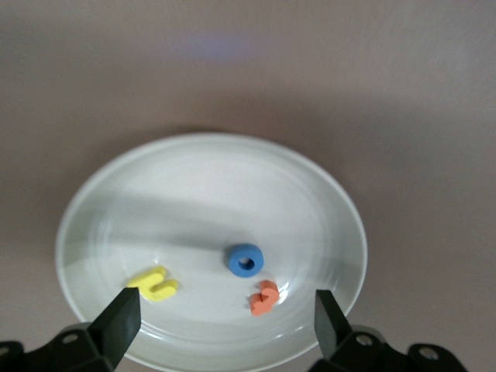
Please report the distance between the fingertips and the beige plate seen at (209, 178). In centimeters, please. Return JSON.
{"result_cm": 7.1}

